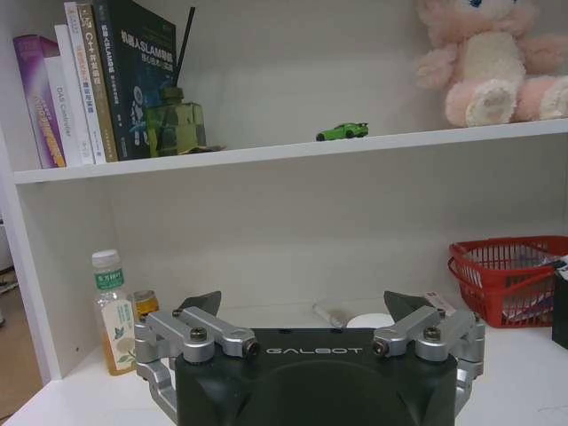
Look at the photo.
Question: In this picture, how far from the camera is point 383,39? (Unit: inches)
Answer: Roughly 26.5in.

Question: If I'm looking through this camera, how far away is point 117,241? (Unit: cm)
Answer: Estimated at 77.9cm.

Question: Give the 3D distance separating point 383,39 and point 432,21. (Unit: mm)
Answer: About 102mm, straight-line.

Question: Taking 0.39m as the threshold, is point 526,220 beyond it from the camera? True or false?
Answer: True.

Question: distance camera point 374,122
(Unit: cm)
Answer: The camera is 70.3cm from point 374,122.

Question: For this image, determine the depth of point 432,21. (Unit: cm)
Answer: Around 59.0cm.

